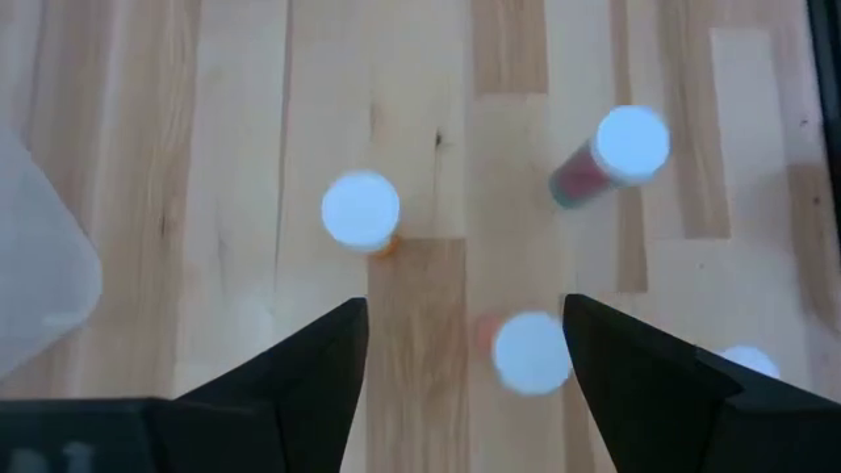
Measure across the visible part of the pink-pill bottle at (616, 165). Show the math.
Actual span ~ 2.3 cm
Endpoints: (587, 139), (636, 184)
Span in the image = sqrt((636 - 587)**2 + (184 - 139)**2) = 67 px
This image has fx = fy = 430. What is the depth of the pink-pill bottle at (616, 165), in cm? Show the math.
Depth = focal length * actual span / span in the image = 430 * 2.3 / 67 = 14.8 cm
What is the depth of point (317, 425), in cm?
7.2
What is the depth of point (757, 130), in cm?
21.4
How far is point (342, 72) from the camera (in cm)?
21.2
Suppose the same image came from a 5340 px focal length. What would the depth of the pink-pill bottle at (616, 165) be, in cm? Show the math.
Depth = focal length * actual span / span in the image = 5340 * 2.3 / 67 = 183.3 cm
